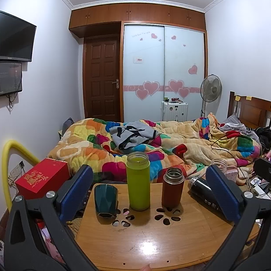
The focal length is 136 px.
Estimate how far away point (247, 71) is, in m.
1.21
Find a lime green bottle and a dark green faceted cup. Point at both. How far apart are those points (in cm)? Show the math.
Lime green bottle: at (138, 180), depth ≈ 31.9 cm
Dark green faceted cup: at (105, 200), depth ≈ 31.6 cm
Difference in the image plane ≈ 11.3 cm
Depth difference = 31.9 − 31.6 = 0.3 cm
Straight-line distance = √(difference in the image plane² + depth difference²) = √(11.3² + 0.3²) = 11.3 cm
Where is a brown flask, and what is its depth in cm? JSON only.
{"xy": [172, 187], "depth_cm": 33.2}
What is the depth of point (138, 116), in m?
2.36
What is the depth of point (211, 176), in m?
0.10
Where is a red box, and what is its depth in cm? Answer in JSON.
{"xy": [42, 178], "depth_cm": 39.8}
